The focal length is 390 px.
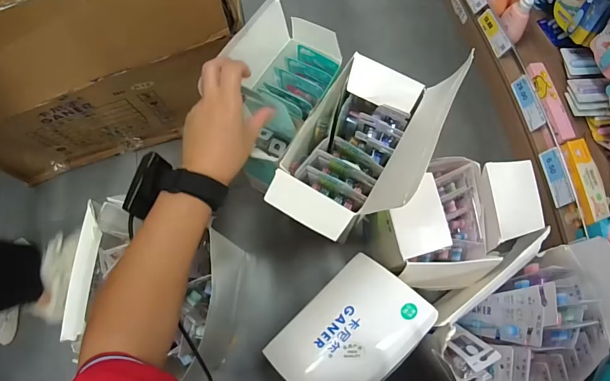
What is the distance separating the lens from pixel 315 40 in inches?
20.44

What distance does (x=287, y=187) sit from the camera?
1.478 ft

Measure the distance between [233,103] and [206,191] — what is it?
9.3 centimetres

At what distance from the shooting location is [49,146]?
675mm

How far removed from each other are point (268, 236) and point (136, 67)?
0.398m

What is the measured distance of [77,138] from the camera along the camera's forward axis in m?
0.672

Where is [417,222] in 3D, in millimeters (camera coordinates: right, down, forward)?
(129, 38, 434)

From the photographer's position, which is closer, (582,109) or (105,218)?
(105,218)

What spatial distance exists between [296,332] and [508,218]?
29.4 centimetres

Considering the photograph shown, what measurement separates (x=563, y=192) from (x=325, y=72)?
451mm

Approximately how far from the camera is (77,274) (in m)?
0.450

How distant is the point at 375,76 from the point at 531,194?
0.260 m

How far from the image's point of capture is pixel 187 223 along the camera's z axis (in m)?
0.348

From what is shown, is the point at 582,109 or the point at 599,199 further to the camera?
the point at 582,109

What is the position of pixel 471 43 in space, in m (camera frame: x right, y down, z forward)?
(0.374, -0.327, 0.773)

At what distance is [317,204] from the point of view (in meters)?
0.444

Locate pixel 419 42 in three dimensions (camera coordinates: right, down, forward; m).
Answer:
(0.258, -0.332, 0.806)

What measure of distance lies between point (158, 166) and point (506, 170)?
16.32 inches

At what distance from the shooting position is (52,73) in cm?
45.2

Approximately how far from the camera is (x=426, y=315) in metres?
0.413
